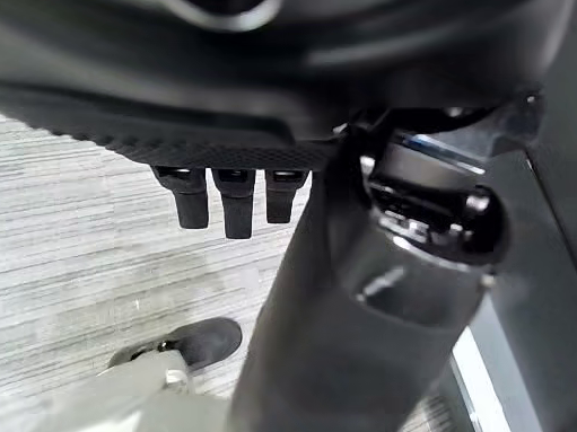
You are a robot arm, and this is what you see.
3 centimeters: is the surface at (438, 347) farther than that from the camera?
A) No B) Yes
B)
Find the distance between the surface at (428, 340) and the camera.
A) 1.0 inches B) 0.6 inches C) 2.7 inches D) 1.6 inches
C)
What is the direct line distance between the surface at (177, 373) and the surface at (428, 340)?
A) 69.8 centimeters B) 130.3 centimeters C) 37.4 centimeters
C)
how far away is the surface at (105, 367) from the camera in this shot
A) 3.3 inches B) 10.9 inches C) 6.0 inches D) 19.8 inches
D)
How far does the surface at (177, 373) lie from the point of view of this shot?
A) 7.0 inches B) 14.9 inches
B)
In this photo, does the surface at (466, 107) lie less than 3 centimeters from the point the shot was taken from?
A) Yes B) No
B)
